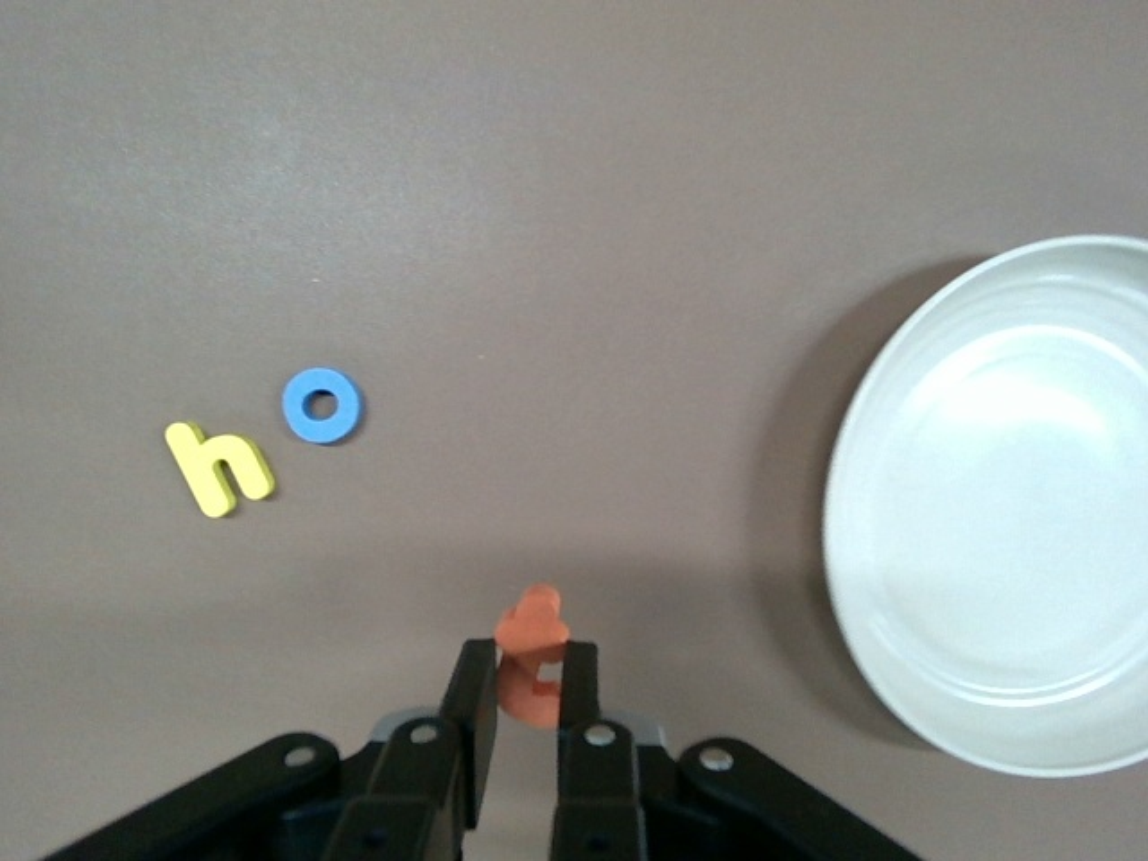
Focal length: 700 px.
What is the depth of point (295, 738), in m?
0.115
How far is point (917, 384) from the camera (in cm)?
25.7
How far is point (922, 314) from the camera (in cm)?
23.5
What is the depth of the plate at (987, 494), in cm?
25.5
